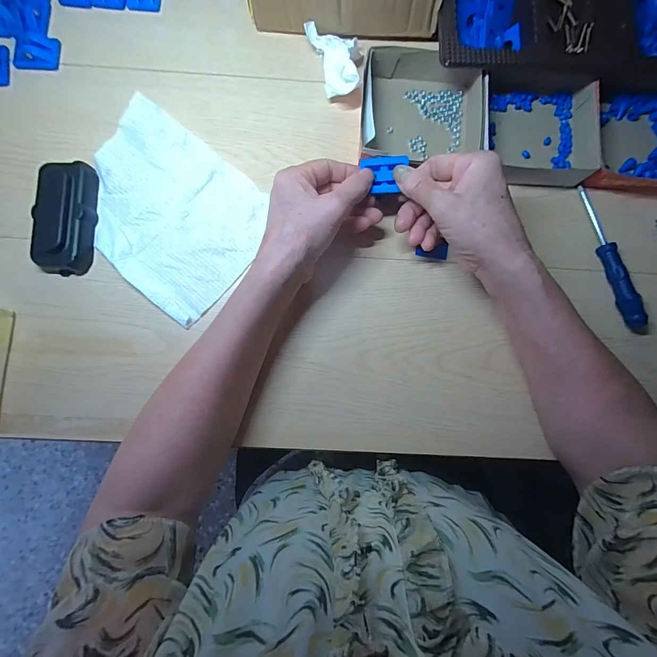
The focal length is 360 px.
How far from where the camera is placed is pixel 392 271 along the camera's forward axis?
0.370 m

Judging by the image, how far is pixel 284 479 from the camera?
373 mm

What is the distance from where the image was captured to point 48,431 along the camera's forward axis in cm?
34.3

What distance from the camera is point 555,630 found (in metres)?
0.203

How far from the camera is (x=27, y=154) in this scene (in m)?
0.372

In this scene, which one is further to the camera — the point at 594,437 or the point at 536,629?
the point at 594,437

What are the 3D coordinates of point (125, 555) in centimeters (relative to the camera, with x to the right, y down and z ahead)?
(-13.1, 14.7, 23.1)

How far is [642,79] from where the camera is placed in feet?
1.234

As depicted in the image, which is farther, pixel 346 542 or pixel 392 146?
pixel 392 146

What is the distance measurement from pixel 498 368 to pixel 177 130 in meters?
0.404

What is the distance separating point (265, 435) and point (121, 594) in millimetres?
162

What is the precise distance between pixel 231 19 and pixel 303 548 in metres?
0.532

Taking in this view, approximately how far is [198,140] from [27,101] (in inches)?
7.51

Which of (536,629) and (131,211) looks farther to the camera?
(131,211)

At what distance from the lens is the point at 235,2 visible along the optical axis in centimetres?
40.2

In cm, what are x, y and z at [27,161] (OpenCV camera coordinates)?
(-31.3, -17.4, 37.1)

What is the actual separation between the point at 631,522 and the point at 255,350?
1.037 feet

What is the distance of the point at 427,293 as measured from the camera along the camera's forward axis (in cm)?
36.7

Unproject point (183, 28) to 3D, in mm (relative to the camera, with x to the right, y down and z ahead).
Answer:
(-163, -335, 399)

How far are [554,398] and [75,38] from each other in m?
0.615

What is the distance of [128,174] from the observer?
0.364 m

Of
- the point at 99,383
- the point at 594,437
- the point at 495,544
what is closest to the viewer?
the point at 495,544

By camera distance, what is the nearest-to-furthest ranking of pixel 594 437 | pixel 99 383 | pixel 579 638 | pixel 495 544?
pixel 579 638 < pixel 495 544 < pixel 594 437 < pixel 99 383
